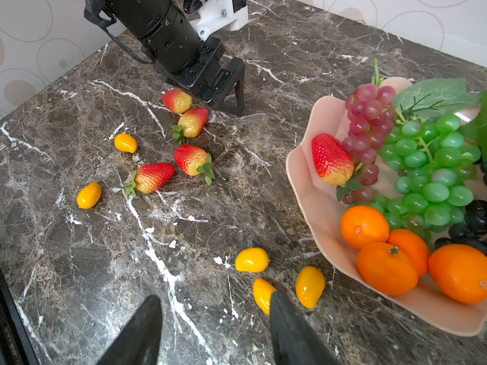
Input: Give me the fingertip distance to the red strawberry at [332, 160].
Output: Something like 21.6 cm.
Input: How far is the fruit bowl at [459, 318] from the fingertips, broken down into sideways, up-down and forward-back?
Output: It's 19.3 cm right, 8.5 cm down and 4.6 cm forward.
